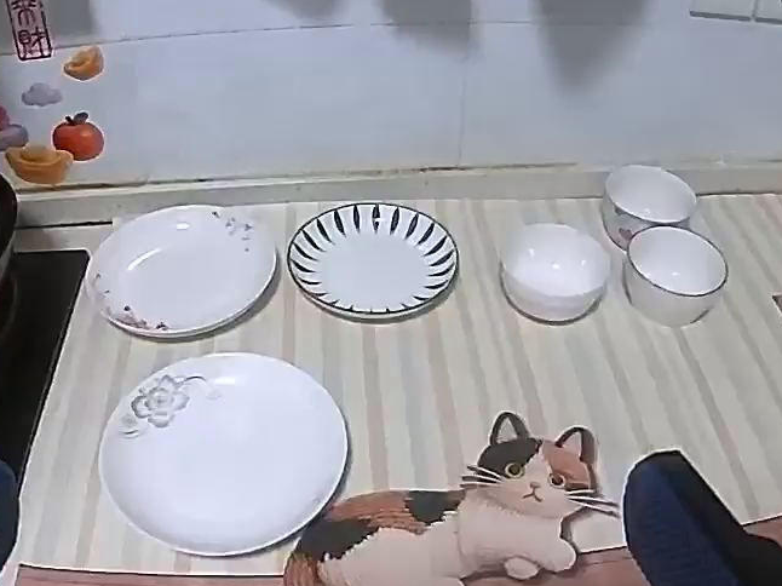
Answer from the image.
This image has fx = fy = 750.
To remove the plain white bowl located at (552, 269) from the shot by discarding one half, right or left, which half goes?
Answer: right
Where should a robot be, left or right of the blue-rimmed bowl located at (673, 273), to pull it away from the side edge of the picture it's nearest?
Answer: left
